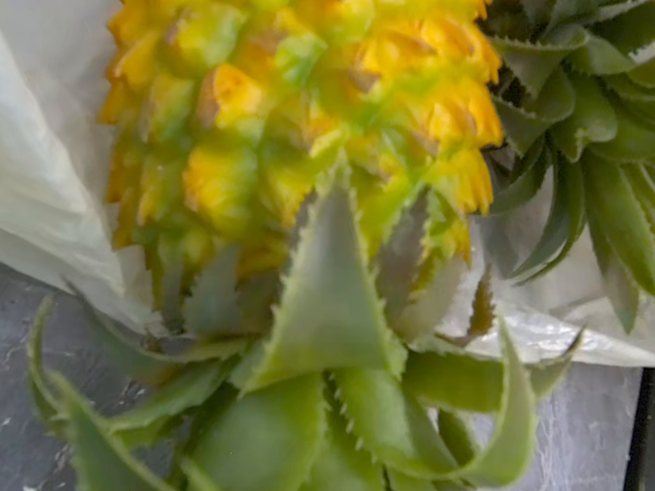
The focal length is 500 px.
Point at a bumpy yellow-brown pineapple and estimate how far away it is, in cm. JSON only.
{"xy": [308, 58], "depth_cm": 8.7}
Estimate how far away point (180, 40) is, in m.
0.088
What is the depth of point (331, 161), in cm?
8.2
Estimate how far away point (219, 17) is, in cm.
8.9
